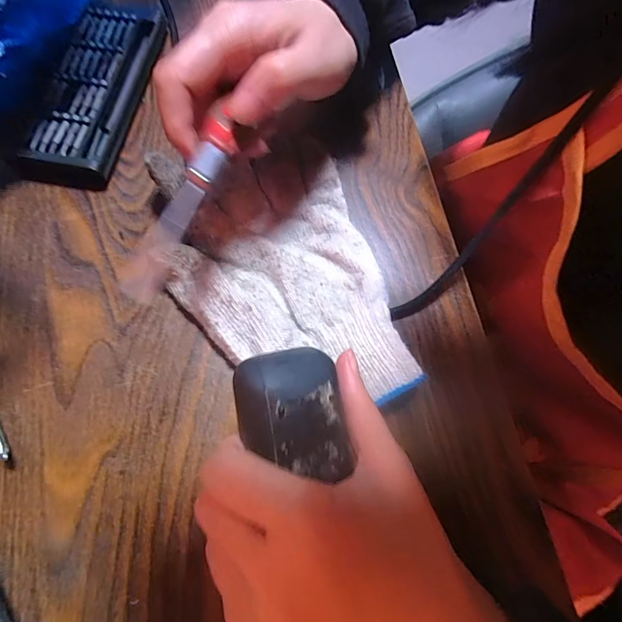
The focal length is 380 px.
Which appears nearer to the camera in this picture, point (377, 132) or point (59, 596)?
point (59, 596)

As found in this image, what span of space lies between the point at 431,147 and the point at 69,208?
1.403ft

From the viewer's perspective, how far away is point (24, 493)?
182 millimetres

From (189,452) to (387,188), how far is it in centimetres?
21.1

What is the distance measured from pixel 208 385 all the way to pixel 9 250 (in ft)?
0.500

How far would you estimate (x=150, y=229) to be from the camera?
0.237m

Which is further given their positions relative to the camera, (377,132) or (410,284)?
(377,132)

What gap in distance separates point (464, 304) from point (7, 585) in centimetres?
28.2

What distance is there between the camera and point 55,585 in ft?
0.564

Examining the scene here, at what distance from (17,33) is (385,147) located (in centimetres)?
23.7

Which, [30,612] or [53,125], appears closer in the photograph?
[30,612]

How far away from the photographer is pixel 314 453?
148mm

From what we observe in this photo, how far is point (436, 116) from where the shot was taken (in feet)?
1.622

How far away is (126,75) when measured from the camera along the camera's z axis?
263 millimetres

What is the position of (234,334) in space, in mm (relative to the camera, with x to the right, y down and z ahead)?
(-42, 13, 205)

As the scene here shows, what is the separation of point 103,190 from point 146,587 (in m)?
0.229

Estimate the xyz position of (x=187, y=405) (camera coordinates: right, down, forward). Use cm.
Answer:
(-6.8, 5.2, 20.6)

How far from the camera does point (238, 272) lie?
22.2cm

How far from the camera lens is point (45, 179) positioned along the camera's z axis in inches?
9.41

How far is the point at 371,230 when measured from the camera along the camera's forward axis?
25.4 centimetres

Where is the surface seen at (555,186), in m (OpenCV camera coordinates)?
(0.122, -0.063, 0.198)
